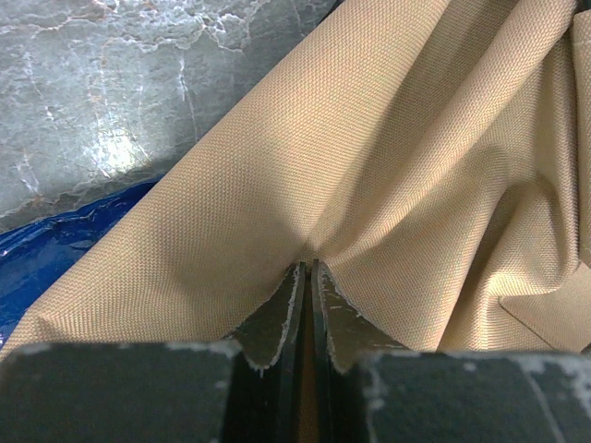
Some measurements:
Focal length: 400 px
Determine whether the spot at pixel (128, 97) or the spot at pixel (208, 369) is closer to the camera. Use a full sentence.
Of the spot at pixel (128, 97) and the spot at pixel (208, 369), nearest the camera position is the spot at pixel (208, 369).

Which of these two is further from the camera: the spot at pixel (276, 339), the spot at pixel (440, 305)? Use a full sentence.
Comparing the spot at pixel (440, 305) and the spot at pixel (276, 339), the more distant object is the spot at pixel (440, 305).

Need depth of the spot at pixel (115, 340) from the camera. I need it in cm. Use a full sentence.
Measured from the camera, the spot at pixel (115, 340) is 11.0 centimeters away.

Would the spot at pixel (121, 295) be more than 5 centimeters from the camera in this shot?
yep

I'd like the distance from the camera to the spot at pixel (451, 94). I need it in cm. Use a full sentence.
In camera coordinates, the spot at pixel (451, 94) has a depth of 12.3 centimeters.

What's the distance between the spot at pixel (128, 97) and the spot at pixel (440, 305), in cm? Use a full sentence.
The real-world distance between the spot at pixel (128, 97) and the spot at pixel (440, 305) is approximately 11.8 centimeters.

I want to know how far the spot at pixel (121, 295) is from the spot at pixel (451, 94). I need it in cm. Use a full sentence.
The Euclidean distance from the spot at pixel (121, 295) to the spot at pixel (451, 94) measures 11.2 centimeters.

